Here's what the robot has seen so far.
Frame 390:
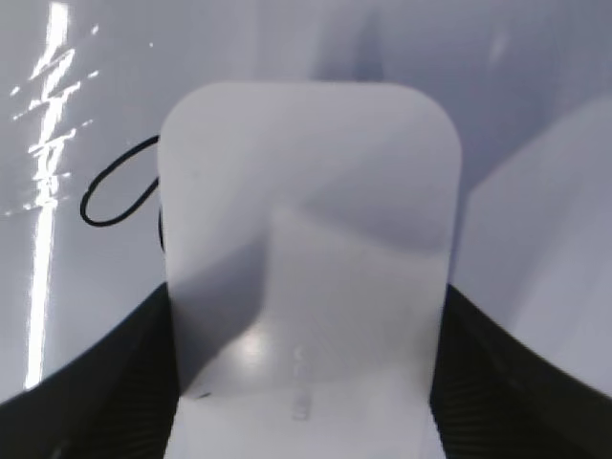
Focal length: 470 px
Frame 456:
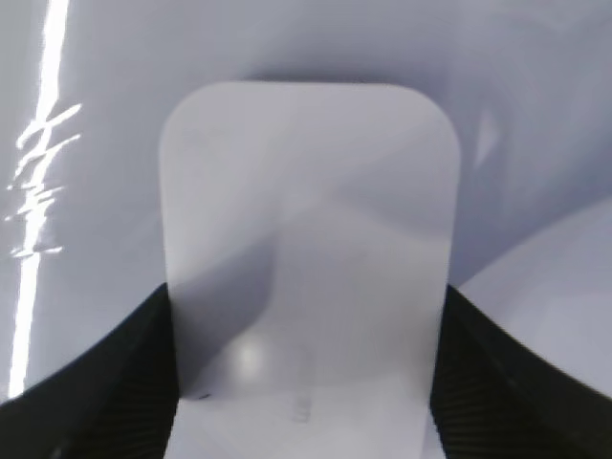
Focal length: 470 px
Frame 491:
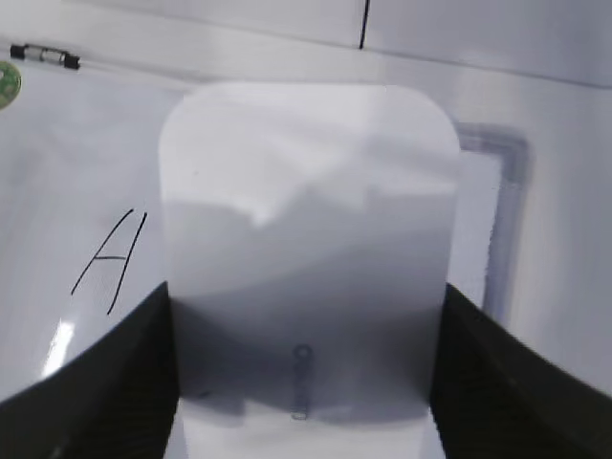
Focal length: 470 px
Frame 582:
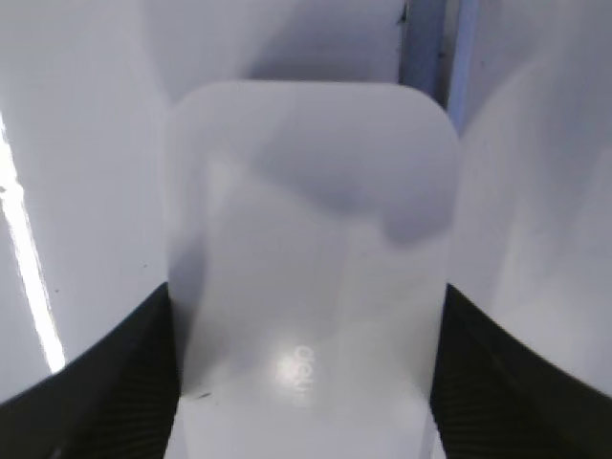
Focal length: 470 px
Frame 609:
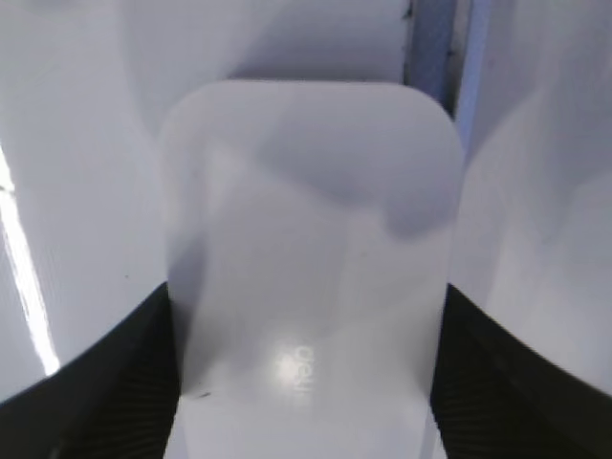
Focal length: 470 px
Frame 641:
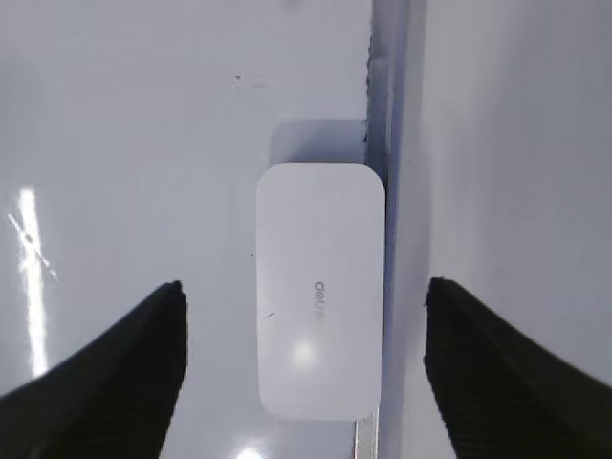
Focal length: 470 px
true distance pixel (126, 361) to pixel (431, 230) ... 20.1 centimetres.
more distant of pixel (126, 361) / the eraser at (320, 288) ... The eraser at (320, 288).
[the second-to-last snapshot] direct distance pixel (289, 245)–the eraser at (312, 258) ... 0.6 centimetres.
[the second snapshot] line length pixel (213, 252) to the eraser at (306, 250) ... 2.0 centimetres.
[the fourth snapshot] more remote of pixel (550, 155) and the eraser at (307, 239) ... Pixel (550, 155).
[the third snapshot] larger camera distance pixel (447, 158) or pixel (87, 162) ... Pixel (87, 162).
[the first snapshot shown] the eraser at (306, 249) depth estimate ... 10.0 centimetres.
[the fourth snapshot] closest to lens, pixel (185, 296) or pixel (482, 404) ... Pixel (482, 404).
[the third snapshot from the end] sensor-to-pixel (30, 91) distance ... 12.8 centimetres.
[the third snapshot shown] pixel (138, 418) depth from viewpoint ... 8.5 centimetres.
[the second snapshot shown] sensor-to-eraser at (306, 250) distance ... 9.8 centimetres.
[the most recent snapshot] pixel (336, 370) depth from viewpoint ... 23.4 centimetres.
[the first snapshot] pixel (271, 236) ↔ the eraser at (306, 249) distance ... 0.8 centimetres.
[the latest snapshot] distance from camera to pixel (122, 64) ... 23.9 centimetres.
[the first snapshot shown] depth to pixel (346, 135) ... 9.3 centimetres.
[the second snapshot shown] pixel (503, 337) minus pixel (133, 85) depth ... -3.5 centimetres.
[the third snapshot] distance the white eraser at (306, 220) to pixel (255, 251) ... 1.3 centimetres.
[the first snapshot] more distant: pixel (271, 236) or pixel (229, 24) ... Pixel (229, 24).
